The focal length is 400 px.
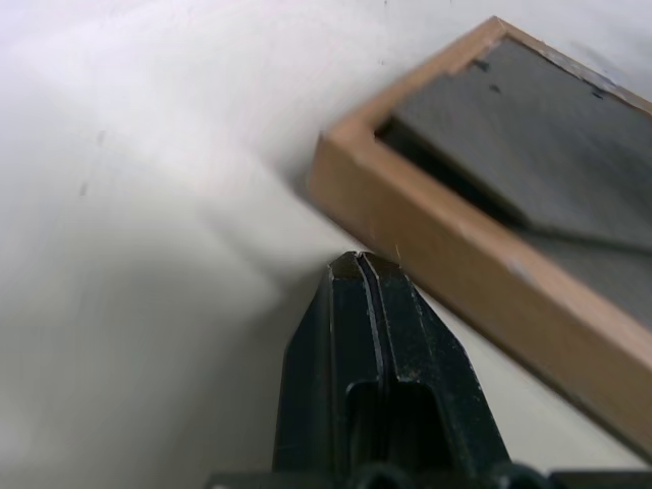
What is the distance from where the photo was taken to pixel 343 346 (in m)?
0.062

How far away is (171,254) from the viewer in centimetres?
9.4

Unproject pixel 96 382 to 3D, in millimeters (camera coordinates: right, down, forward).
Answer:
(-44, 26, 76)

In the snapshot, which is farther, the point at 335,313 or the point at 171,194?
the point at 171,194

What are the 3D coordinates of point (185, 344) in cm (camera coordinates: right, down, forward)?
(-2.9, 2.0, 8.3)

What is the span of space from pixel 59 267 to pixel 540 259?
0.105 m

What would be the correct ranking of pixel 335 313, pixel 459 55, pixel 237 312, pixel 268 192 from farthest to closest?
pixel 459 55, pixel 268 192, pixel 237 312, pixel 335 313

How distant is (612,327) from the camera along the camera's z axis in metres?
0.080

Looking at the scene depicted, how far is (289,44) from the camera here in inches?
6.09

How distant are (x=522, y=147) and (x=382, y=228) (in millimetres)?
50

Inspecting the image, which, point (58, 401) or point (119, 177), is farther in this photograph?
point (119, 177)

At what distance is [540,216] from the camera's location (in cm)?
9.4

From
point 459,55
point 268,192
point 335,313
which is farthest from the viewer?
point 459,55

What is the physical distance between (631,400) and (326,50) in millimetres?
148

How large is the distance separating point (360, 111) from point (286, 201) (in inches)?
1.18

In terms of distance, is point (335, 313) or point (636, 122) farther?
point (636, 122)

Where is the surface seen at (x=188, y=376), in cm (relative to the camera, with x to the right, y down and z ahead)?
(-2.7, 2.6, 7.9)

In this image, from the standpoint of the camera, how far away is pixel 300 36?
0.160 metres

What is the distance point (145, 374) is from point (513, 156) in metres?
0.102

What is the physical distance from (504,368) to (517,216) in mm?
36

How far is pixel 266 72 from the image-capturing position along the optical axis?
0.461 ft

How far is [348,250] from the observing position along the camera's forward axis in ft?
0.337

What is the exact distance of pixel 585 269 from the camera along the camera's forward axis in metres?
0.092
